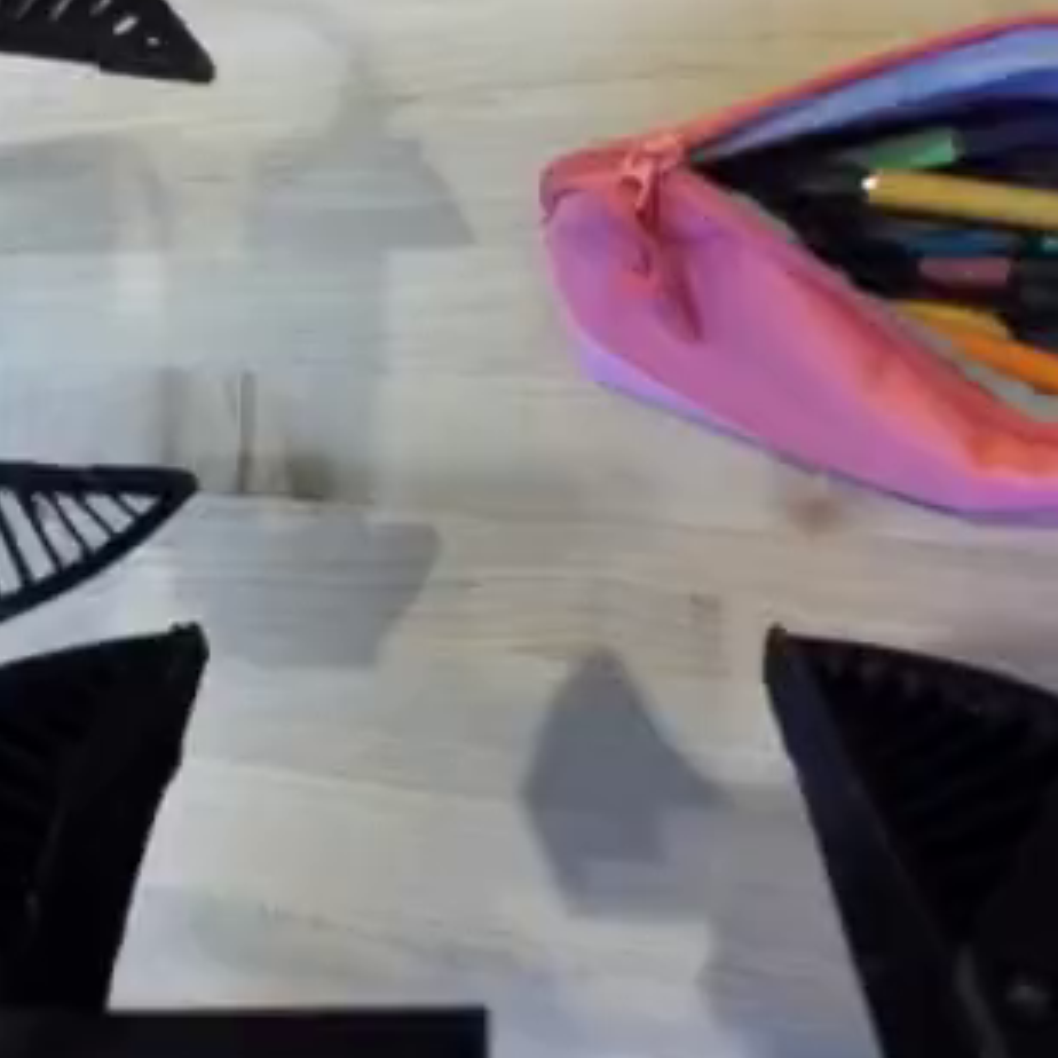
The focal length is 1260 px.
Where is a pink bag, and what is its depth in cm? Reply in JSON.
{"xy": [867, 376], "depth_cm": 30.3}
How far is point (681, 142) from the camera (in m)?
0.31
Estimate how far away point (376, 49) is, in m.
0.45
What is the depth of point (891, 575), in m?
0.37
